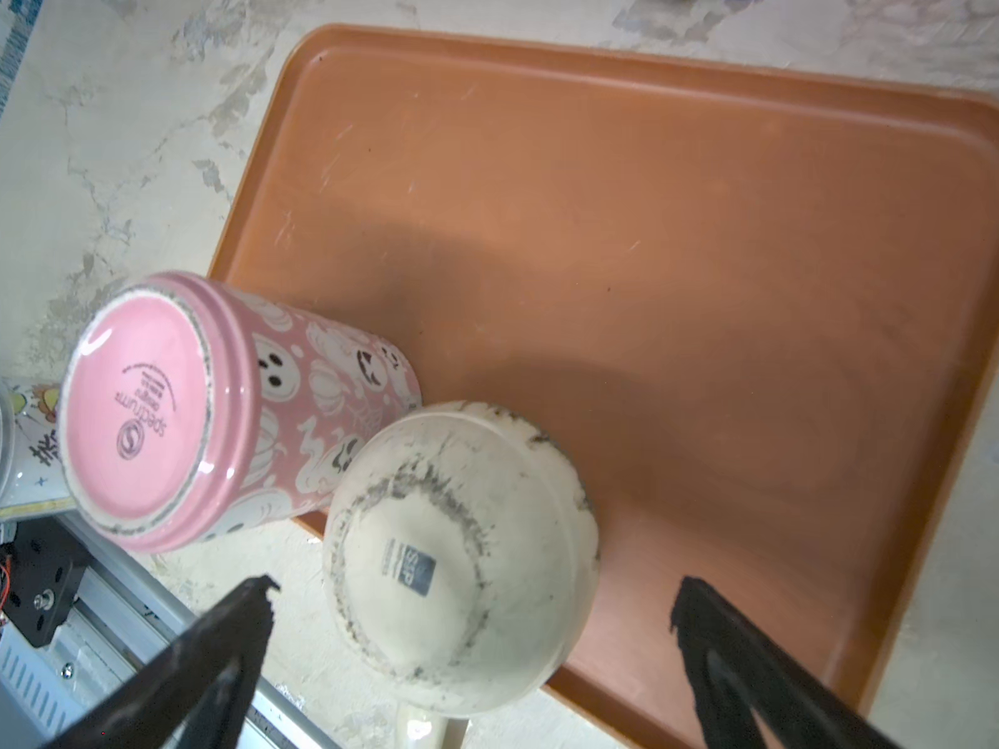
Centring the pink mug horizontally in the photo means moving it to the right.
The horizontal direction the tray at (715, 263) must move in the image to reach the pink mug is left.
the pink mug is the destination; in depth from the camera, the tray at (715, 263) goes closer
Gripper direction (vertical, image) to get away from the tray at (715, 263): down.
